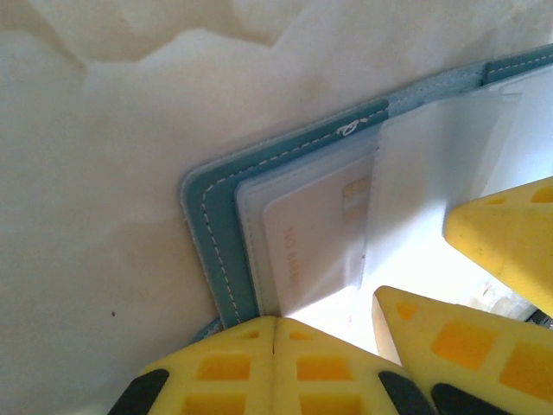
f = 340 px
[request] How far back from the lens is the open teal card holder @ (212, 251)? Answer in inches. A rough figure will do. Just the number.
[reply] 3
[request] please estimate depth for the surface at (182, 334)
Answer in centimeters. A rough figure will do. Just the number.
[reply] 8
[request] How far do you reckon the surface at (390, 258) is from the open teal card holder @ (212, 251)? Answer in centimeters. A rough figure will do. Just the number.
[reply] 7
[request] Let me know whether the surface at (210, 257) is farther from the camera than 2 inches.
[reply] Yes.
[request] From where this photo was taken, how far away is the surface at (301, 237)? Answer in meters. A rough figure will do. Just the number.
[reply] 0.09
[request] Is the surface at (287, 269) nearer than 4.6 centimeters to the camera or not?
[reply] No.
